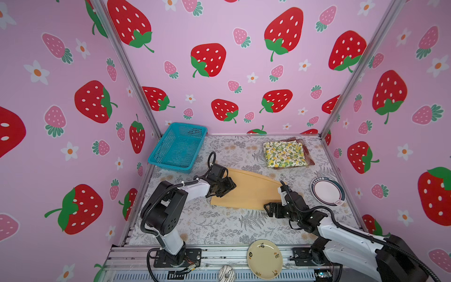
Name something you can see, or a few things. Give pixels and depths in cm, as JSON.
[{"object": "red plaid skirt", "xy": [309, 161], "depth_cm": 107.6}, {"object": "teal plastic basket", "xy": [178, 150], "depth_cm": 115.8}, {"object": "cream plate", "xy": [265, 258], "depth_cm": 75.0}]
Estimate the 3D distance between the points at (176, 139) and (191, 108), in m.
0.246
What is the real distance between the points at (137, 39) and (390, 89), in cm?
117.3
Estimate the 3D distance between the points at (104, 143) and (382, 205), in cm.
126.1
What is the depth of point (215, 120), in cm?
117.3
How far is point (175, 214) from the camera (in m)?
0.487
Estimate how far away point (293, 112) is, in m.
1.142
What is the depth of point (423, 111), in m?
0.605
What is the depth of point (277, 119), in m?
1.185
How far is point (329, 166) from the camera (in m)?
1.079
